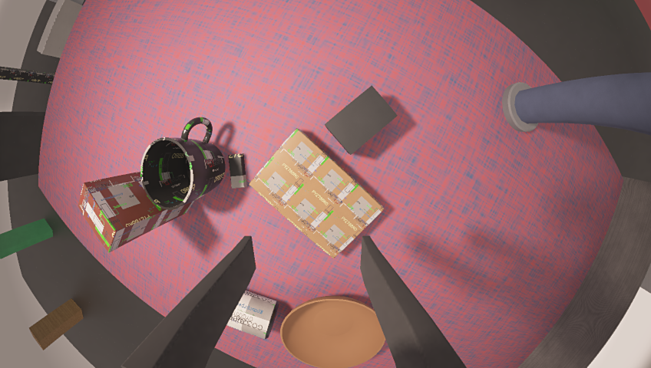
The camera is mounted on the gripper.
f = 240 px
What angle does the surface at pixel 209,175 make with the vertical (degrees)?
3
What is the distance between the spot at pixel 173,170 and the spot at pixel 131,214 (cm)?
12.2
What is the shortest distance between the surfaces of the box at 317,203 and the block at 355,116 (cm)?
2.2
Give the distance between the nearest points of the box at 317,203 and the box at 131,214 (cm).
11.8
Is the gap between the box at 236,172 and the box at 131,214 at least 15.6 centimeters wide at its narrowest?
no
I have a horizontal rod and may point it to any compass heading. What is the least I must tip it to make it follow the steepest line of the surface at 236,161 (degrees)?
2
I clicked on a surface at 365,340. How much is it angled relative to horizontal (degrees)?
42
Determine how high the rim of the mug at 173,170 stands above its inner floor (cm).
10.4
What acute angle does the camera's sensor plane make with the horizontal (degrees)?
10
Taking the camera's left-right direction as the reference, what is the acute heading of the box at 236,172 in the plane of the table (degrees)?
86
